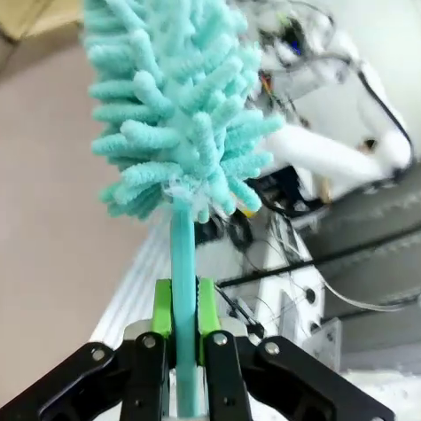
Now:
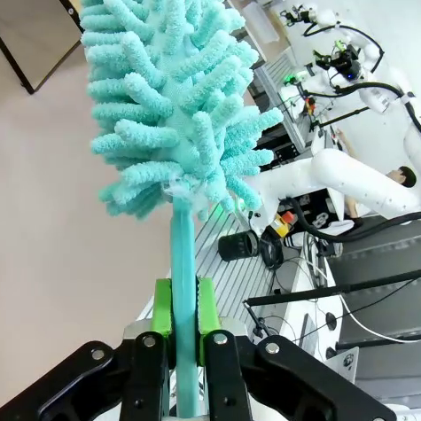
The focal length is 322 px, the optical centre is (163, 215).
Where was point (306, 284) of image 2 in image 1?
[278, 260]
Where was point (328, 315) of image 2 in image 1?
[308, 291]
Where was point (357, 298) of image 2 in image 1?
[337, 269]
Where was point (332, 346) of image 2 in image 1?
[317, 322]
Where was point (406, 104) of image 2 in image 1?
[358, 72]
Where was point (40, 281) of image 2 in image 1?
[1, 287]
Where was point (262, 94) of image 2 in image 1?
hidden
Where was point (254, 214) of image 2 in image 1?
hidden
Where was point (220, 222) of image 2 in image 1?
hidden
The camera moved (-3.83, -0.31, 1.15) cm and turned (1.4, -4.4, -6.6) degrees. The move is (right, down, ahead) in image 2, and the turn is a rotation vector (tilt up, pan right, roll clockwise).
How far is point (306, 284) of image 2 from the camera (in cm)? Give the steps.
Match in image 1: (278, 260)
Lens distortion: too large to triangulate
Depth: about 112.4 cm
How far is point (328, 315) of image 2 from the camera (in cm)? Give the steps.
Match in image 1: (308, 291)
Lens distortion: too large to triangulate
Depth: about 126.4 cm
